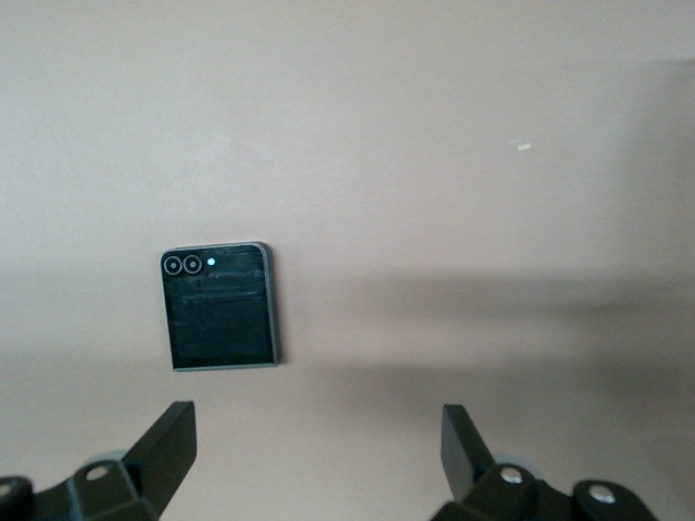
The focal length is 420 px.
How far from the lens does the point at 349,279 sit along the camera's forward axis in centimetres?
28.6

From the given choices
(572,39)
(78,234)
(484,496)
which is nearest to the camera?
(484,496)

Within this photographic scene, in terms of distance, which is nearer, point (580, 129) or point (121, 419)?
point (580, 129)

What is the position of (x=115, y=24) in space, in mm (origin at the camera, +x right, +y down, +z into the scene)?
(-157, -160, 279)

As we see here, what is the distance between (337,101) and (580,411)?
0.872 ft

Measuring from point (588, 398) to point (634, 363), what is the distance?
39 millimetres

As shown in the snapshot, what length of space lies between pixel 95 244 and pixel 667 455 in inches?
16.64

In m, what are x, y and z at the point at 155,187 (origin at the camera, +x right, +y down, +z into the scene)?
(-0.135, -0.052, 0.290)

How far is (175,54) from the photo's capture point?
10.96 inches

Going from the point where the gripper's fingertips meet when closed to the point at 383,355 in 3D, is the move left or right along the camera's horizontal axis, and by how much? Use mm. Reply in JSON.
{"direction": "right", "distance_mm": 34}

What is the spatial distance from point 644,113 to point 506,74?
0.089 metres

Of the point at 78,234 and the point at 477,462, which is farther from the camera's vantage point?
the point at 78,234

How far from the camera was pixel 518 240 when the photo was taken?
275 mm

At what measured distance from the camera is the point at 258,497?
30.9 centimetres

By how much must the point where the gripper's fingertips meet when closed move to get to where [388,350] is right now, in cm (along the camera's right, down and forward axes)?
(3.7, 0.1, 12.6)

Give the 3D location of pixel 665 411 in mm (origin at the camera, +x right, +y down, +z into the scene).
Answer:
(212, 101, 280)

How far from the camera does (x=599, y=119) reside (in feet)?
0.863

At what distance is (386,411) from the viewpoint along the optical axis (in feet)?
0.966

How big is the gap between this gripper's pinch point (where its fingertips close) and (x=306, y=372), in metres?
0.135

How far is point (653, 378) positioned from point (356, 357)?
199mm

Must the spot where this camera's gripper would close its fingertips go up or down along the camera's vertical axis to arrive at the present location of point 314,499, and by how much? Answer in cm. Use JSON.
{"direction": "down", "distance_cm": 11.4}

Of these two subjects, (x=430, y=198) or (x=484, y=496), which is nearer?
(x=484, y=496)

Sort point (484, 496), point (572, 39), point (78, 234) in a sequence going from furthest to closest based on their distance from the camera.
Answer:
point (78, 234), point (572, 39), point (484, 496)

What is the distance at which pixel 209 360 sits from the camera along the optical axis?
28.6 cm

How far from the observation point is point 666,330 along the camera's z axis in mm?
274

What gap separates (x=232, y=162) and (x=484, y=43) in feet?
0.590

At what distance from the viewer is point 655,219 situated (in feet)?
0.877
